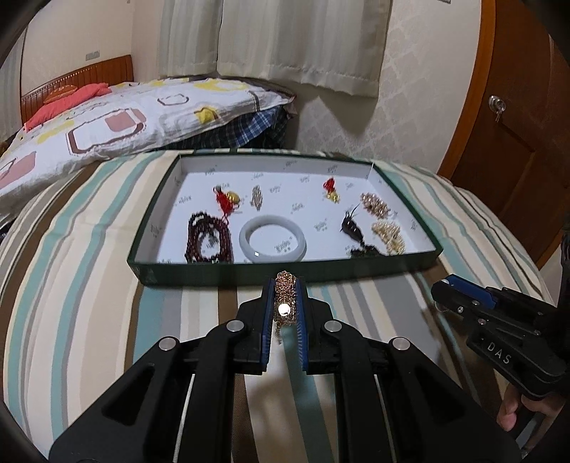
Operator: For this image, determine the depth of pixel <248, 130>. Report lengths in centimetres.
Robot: About 77.0 cm
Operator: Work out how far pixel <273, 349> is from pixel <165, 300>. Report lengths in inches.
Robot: About 3.9 in
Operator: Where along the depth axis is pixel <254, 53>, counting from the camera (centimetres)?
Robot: About 75.1 cm
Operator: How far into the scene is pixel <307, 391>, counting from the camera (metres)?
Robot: About 0.126 m
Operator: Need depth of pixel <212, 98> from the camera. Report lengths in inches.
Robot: About 26.3 in
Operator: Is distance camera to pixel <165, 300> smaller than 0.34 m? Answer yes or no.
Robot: Yes
